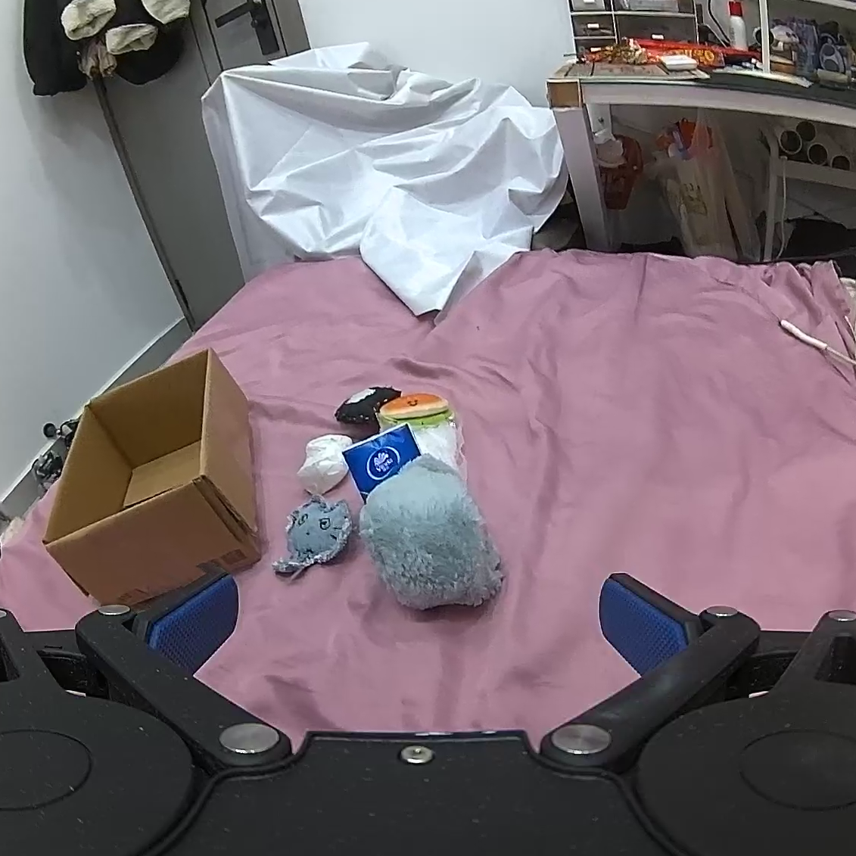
Assess: is the fluffy blue-grey plush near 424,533 narrow enough for a finger spread of 0.15 m? -> yes
So if the fluffy blue-grey plush near 424,533 were to go to where the blue tissue pack near 378,458 is, what's that move in the camera's left/right, up/down and forward/back? -> left: 0.031 m; up: 0.039 m; forward: 0.082 m
Toward the blue tissue pack near 378,458, how far does the smaller blue soft toy near 319,527 need to go in each camera direction: left/right, up/down, forward/back? -> right: 0.043 m; up: 0.050 m; back: 0.005 m
